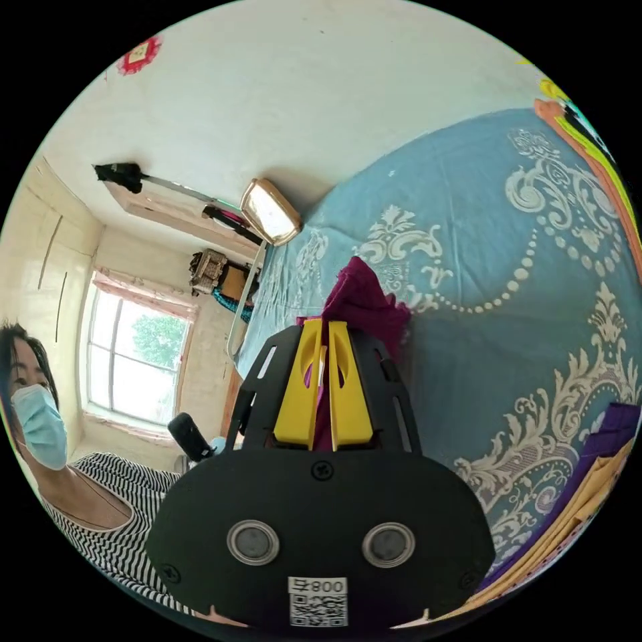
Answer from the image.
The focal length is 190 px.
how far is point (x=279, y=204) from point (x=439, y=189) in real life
0.80 m.
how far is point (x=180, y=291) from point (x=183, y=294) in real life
0.08 m.
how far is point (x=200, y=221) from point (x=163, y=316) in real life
2.20 m.
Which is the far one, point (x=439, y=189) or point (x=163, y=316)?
Point (x=163, y=316).
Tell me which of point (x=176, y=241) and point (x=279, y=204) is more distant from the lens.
Point (x=176, y=241).
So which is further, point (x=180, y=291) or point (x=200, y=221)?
Point (x=180, y=291).
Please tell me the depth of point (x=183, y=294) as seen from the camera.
2.75 m.
